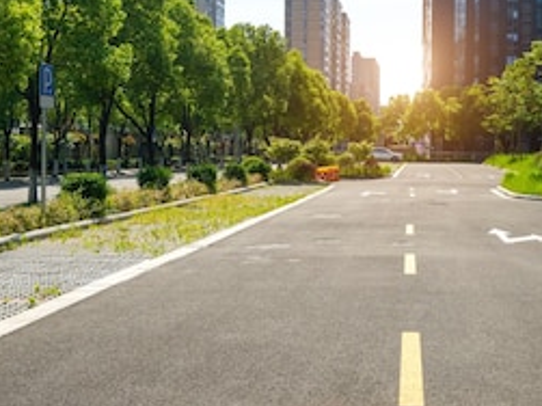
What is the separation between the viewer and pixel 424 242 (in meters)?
17.0

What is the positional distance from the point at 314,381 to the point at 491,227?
14.6m

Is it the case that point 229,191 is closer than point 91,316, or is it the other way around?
point 91,316

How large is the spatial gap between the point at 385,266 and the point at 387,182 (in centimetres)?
3504

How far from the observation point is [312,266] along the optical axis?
13.7 m

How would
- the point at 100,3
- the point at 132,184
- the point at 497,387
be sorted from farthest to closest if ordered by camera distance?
the point at 132,184 → the point at 100,3 → the point at 497,387

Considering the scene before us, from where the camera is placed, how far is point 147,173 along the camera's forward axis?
2979 cm

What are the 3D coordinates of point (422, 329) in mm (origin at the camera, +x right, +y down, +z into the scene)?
(1471, 1234, 8576)

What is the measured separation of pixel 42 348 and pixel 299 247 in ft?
28.5

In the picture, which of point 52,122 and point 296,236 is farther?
point 52,122

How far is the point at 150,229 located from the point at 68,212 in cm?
228

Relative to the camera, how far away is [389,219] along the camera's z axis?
23120mm

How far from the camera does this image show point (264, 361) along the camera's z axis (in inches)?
292

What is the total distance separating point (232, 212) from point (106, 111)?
1114cm

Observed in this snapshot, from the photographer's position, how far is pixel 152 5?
122 feet

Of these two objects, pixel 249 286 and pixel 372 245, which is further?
pixel 372 245

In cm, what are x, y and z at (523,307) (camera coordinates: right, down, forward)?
(285, 120, 978)

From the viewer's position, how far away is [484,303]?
10070mm

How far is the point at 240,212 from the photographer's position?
82.5ft

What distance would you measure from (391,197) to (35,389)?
27.5 meters

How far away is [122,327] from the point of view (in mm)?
9194

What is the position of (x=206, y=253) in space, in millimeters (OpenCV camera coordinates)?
(-1068, 866, 15774)

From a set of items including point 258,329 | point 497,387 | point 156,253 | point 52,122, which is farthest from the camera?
point 52,122
